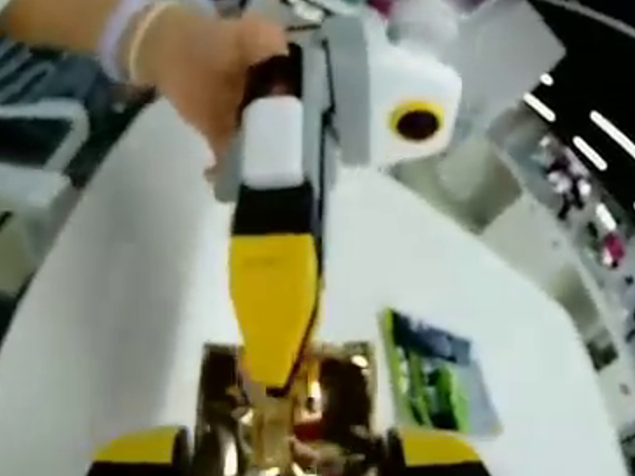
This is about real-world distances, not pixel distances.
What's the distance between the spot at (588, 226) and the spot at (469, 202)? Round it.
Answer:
2.1 m
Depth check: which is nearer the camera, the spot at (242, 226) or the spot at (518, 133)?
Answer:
the spot at (242, 226)
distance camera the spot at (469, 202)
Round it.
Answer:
3.2 m
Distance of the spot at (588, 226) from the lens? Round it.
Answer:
3.7 m
